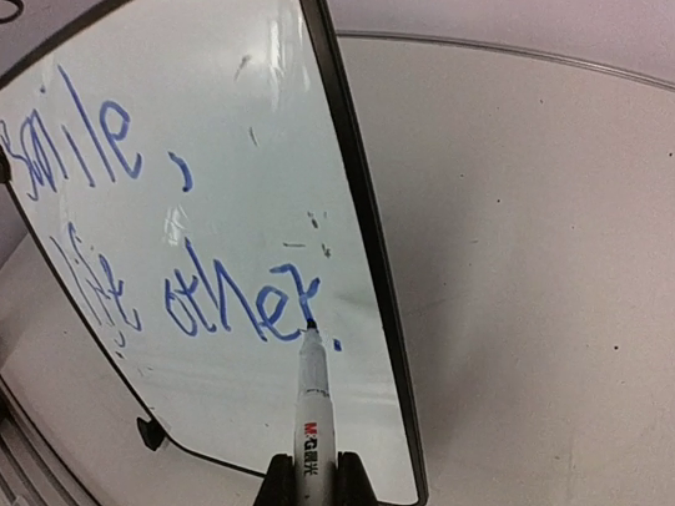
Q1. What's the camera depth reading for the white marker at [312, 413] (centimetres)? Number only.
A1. 10.1

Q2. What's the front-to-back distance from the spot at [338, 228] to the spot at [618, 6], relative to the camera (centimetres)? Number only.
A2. 29.4

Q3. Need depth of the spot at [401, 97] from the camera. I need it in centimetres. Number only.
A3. 52.2

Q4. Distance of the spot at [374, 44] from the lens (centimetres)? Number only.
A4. 62.3

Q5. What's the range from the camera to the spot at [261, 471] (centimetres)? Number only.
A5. 27.8

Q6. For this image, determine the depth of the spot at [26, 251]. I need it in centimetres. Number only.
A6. 54.0

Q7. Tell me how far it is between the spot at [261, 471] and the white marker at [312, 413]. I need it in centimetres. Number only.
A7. 21.7

